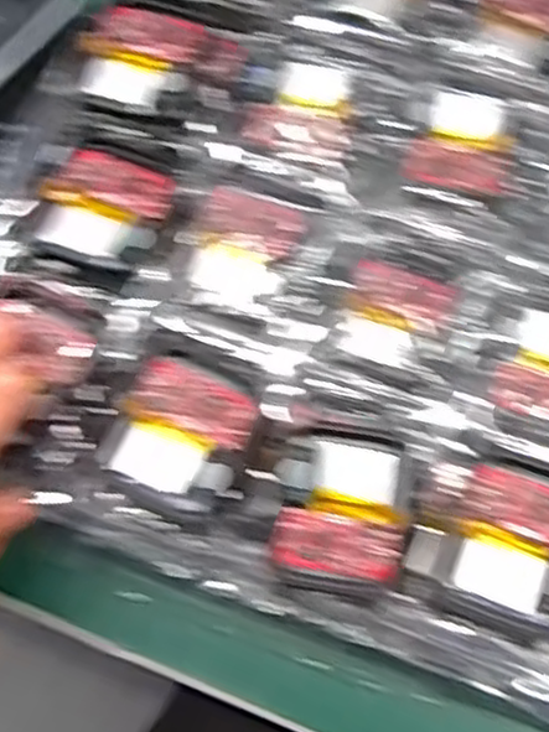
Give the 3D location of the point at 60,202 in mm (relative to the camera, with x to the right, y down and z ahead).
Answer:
(-61, -48, 259)

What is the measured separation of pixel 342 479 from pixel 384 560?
24 millimetres

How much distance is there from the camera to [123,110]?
267 millimetres

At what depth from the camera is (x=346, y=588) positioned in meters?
0.231

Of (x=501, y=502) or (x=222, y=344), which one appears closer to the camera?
(x=501, y=502)

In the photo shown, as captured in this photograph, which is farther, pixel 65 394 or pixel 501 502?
pixel 65 394

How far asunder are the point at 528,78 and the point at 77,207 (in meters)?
0.148

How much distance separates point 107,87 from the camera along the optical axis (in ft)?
0.885

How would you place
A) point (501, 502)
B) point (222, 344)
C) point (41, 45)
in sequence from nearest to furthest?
point (501, 502) < point (222, 344) < point (41, 45)

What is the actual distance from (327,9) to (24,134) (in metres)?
0.104

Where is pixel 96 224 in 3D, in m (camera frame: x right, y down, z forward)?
(-0.051, -0.042, 0.260)

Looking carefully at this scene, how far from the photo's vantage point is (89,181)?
0.263m

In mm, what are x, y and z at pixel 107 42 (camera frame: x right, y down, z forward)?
(-51, -101, 273)

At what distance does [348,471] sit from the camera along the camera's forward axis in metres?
0.233

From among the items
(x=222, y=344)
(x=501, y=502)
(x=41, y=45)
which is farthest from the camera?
(x=41, y=45)

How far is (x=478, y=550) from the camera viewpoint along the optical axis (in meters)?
0.225

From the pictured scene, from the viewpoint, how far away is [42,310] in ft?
0.842

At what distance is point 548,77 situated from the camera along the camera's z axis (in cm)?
26.9

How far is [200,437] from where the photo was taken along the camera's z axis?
0.242 m

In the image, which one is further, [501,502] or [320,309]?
[320,309]

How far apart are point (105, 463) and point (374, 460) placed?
2.87 inches

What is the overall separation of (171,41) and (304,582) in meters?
0.169

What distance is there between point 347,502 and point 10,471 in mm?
93
